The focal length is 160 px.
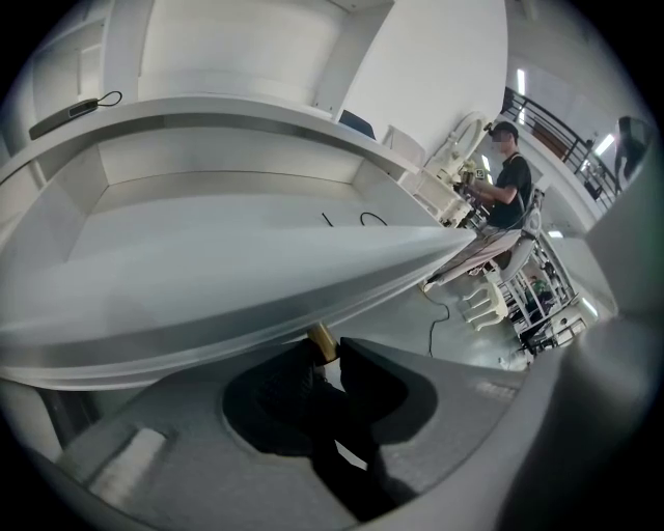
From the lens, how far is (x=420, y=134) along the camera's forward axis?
845 millimetres

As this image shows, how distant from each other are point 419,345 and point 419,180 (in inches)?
50.64

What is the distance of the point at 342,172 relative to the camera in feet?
1.093

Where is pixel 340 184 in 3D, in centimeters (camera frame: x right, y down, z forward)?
(2.9, -18.5, 34.4)

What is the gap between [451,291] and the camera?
1483 millimetres

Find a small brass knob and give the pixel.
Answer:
(321, 337)

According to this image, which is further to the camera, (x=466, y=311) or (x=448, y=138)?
(x=466, y=311)

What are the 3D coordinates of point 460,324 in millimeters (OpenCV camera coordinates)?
(1323, 618, 1243)

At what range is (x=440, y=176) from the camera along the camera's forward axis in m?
1.091

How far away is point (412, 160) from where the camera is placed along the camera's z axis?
3.101 feet

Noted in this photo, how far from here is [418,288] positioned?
4.139ft

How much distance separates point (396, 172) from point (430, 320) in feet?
4.034

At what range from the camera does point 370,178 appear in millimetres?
330

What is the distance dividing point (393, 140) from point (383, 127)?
0.351 feet

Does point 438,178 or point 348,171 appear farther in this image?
point 438,178

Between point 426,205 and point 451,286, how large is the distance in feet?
3.532

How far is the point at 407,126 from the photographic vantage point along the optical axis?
2.490 ft

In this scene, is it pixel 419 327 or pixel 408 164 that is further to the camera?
pixel 419 327
